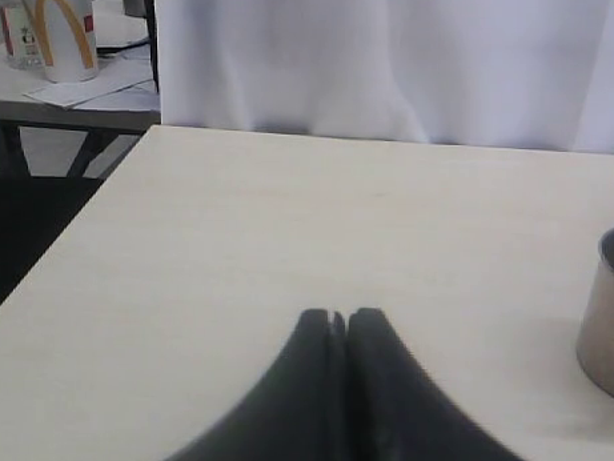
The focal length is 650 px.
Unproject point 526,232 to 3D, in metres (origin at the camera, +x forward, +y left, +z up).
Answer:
(0.532, -0.181, -0.002)

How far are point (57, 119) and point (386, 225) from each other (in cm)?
46.5

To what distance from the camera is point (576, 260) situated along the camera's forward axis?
49.5 cm

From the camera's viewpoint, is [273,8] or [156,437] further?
[273,8]

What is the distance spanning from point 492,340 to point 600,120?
34.9 centimetres

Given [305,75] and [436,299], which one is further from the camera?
[305,75]

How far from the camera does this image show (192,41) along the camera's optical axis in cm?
66.4

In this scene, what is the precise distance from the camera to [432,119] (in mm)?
672

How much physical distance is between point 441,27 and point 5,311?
0.443m

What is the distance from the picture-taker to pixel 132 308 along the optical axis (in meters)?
0.450

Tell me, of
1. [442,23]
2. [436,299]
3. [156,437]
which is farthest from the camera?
[442,23]

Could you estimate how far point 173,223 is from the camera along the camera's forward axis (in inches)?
21.44

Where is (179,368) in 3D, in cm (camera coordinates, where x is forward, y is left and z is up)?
(39.9, 7.5, -8.2)

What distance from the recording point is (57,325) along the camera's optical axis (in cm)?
43.5

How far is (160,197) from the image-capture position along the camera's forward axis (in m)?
0.582

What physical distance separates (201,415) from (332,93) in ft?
1.299

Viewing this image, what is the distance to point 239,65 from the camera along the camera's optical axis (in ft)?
2.196

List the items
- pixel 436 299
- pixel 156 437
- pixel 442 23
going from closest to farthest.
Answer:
pixel 156 437 < pixel 436 299 < pixel 442 23

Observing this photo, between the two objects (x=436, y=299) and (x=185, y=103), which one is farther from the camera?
(x=185, y=103)

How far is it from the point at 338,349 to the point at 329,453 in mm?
30

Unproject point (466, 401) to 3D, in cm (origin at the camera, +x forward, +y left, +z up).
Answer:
(37.3, -9.1, -9.7)

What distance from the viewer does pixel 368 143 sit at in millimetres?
686

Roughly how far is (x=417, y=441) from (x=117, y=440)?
1.030 feet
